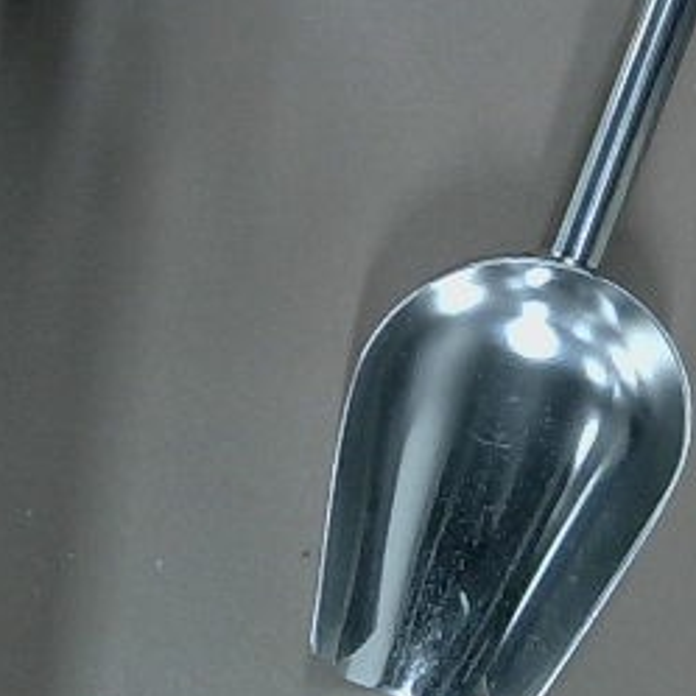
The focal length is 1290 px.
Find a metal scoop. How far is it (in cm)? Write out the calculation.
Position in the image: (507, 487)
Opposite edges: (456, 268), (692, 413)
Apparent size = √((692 − 456)² + (413 − 268)²) = 277 px
True size ≈ 7.8 cm
Depth = focal length × true size / apparent size = 1290 × 7.8 / 277 = 36.3 cm
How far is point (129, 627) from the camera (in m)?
0.402
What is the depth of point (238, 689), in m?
0.404
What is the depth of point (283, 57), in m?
0.399
